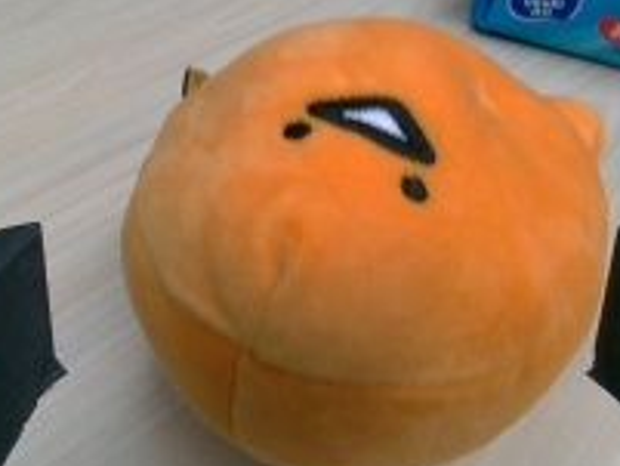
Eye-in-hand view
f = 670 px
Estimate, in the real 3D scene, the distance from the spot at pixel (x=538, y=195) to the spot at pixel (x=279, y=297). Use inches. around 2.6 inches
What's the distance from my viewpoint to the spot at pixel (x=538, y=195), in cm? around 15.2 centimetres
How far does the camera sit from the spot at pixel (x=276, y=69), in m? around 0.154 metres
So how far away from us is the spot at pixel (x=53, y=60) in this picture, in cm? around 32.3 centimetres
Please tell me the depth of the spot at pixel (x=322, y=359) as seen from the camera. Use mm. around 129 millimetres
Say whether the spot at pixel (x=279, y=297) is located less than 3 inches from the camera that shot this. no
